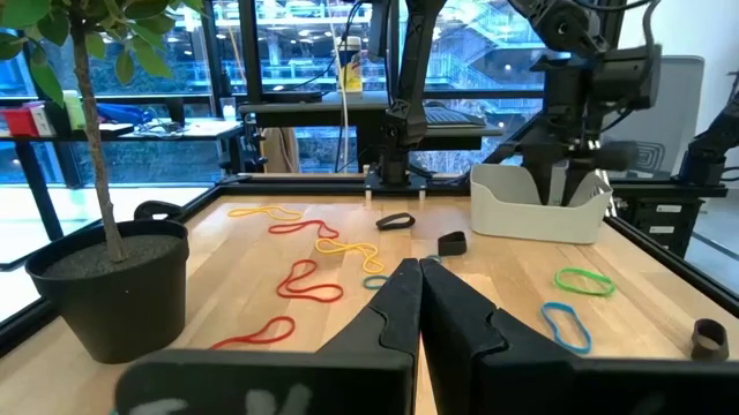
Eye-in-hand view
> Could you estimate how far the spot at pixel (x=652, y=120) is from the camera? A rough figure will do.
about 69 in
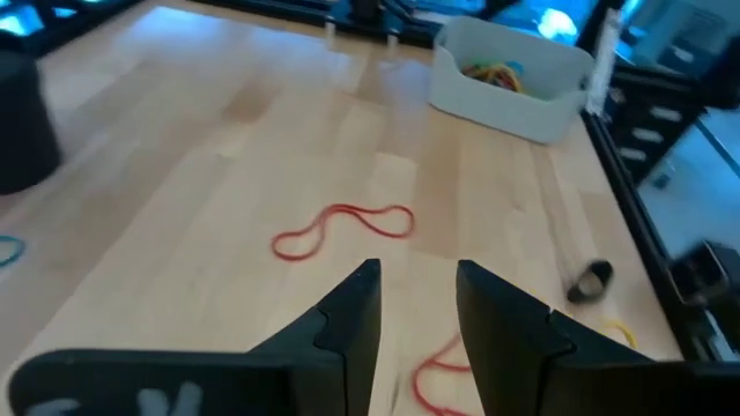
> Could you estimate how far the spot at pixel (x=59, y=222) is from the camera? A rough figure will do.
about 12 in
